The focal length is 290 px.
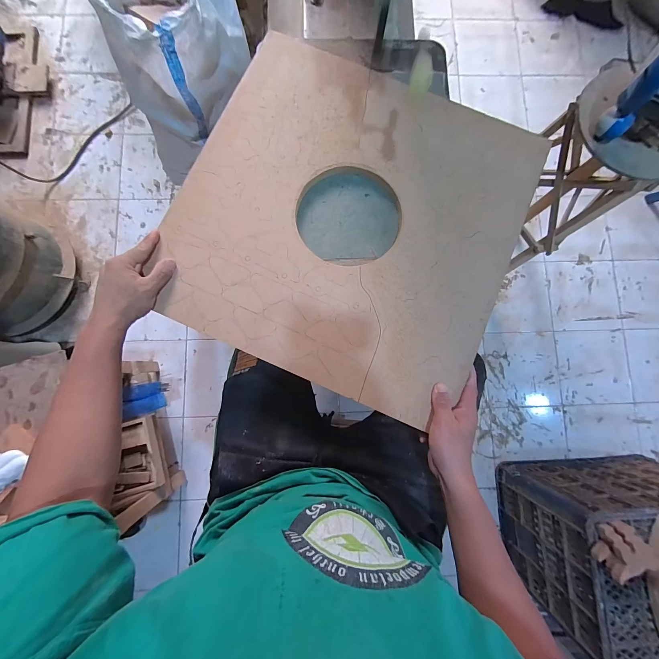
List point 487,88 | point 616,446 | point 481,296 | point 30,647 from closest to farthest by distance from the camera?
point 30,647 < point 481,296 < point 616,446 < point 487,88

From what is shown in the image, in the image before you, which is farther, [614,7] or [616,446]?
[614,7]

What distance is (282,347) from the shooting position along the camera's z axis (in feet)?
1.455

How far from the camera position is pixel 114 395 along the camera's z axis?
38.5 centimetres

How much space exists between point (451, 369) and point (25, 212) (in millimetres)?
1626

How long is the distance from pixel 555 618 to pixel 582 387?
775 millimetres

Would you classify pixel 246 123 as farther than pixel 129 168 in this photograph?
No

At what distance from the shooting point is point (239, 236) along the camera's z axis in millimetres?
465

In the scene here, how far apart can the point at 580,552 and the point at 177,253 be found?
1189mm

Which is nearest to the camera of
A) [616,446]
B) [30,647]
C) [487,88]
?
[30,647]

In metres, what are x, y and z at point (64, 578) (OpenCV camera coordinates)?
(-0.220, 0.207, 0.237)

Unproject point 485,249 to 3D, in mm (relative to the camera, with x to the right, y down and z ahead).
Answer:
(257, -132, 473)

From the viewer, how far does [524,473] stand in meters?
1.006

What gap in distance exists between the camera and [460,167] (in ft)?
1.635

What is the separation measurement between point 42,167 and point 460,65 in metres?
1.882

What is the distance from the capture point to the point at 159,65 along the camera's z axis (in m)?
0.536

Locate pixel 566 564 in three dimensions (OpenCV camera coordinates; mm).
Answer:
(661, 655, 799)

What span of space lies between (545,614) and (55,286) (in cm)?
199.1

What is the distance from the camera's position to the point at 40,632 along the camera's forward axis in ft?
0.658

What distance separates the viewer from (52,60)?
48.00 inches

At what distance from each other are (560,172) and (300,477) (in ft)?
2.973

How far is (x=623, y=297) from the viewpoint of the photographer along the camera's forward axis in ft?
3.987
